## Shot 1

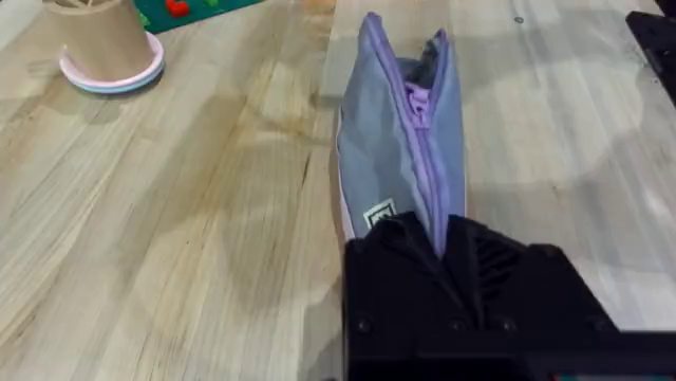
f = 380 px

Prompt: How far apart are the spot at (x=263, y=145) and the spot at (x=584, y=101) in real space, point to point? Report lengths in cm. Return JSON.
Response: {"estimate_cm": 33.4}

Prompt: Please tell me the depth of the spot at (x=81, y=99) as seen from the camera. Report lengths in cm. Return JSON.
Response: {"estimate_cm": 31.4}

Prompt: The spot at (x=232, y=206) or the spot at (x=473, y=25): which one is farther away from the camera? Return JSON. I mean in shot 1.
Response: {"estimate": "spot at (x=473, y=25)"}

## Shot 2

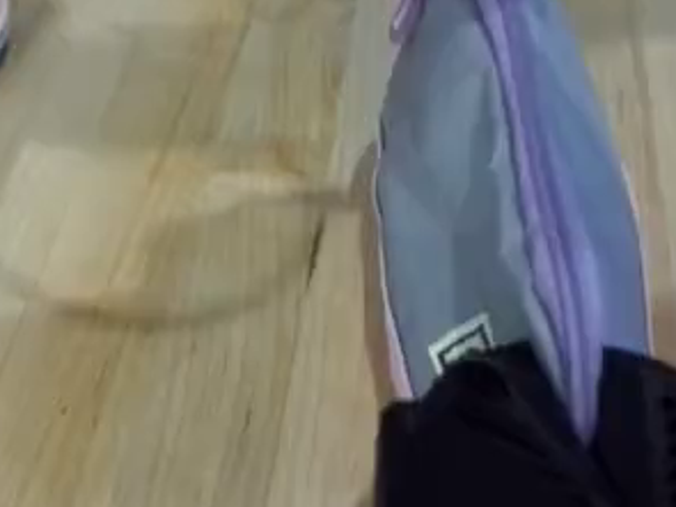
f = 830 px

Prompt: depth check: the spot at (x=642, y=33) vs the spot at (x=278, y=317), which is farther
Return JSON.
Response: {"estimate": "spot at (x=642, y=33)"}

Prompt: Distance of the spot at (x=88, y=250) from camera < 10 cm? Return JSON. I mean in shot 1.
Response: {"estimate": false}

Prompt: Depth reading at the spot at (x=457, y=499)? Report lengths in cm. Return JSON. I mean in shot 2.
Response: {"estimate_cm": 13.9}

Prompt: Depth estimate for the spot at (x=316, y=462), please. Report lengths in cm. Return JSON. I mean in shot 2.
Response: {"estimate_cm": 25.8}

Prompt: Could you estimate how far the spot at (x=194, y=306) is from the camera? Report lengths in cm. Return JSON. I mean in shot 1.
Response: {"estimate_cm": 23.5}

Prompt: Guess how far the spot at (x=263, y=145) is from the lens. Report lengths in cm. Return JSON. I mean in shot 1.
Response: {"estimate_cm": 31.2}

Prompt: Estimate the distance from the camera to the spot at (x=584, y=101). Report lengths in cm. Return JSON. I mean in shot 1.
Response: {"estimate_cm": 39.9}

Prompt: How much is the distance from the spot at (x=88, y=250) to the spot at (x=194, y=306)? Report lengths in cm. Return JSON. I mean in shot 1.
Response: {"estimate_cm": 8.0}

